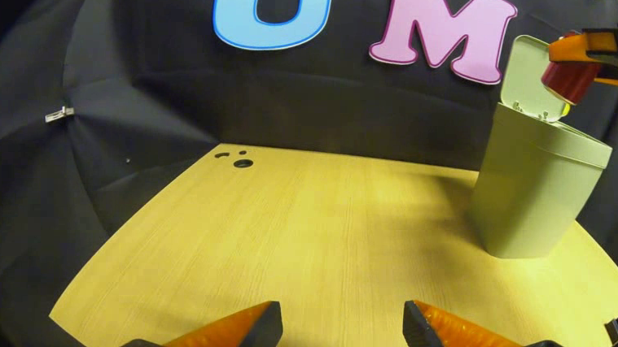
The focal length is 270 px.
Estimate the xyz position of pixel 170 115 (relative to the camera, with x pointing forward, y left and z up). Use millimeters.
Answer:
(696, 421, 203)

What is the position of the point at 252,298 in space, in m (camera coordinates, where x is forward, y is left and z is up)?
(0.309, 0.082, -0.189)

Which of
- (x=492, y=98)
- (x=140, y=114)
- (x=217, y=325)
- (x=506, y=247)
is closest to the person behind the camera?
(x=217, y=325)

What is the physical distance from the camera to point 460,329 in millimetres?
88

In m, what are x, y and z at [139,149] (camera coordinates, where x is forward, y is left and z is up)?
(0.684, 0.526, 0.092)

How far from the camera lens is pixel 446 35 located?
489mm

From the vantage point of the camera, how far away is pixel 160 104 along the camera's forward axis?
0.669 meters

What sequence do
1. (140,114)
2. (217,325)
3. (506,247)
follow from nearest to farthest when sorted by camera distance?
(217,325)
(506,247)
(140,114)

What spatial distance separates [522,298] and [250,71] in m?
0.817

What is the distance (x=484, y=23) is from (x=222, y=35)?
25.79 inches

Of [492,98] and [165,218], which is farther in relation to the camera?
[492,98]

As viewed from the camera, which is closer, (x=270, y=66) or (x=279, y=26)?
(x=279, y=26)

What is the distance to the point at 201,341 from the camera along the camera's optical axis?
0.090 m

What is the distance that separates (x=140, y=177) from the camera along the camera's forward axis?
0.710 meters

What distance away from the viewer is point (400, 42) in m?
0.530

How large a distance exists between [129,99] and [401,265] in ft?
2.763

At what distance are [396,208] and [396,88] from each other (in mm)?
343

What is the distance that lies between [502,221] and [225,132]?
2.456 feet

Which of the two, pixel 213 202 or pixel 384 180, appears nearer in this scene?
pixel 213 202

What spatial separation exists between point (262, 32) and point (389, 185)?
1.766 ft

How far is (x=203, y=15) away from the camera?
1.688ft

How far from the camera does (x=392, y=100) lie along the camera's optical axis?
2.045 feet

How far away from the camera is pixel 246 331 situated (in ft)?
0.339
